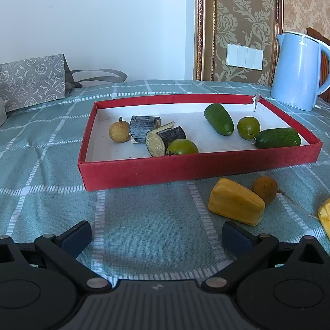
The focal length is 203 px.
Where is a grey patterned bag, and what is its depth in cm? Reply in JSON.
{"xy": [21, 81], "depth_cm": 38.3}
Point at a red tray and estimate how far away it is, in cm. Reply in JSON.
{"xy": [200, 168], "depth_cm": 19.3}
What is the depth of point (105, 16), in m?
0.554
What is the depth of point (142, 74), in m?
0.721
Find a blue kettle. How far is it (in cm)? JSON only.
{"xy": [300, 70], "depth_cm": 41.2}
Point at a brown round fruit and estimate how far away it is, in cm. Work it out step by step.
Position in the image: (118, 132)
Endpoints: (112, 124), (128, 140)
Size in pixels = √((128 − 112)² + (140 − 124)²) = 23 px
True size ≈ 2.9 cm
Depth = focal length × true size / size in pixels = 203 × 2.9 / 23 = 25.6 cm
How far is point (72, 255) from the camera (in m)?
0.106
